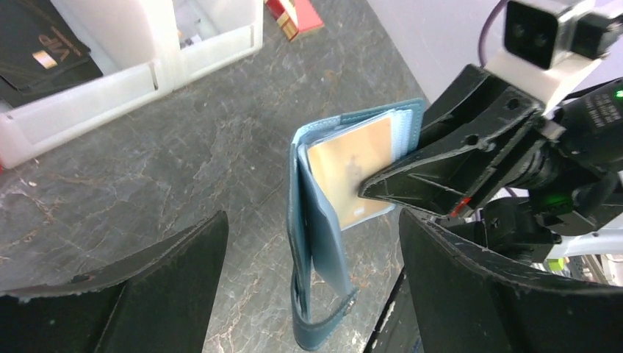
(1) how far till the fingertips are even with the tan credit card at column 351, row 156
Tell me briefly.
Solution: 5.2 cm more.
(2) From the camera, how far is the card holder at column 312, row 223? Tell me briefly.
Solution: 15.2 cm from the camera.
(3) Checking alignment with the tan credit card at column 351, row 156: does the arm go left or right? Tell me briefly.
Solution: Easy: right.
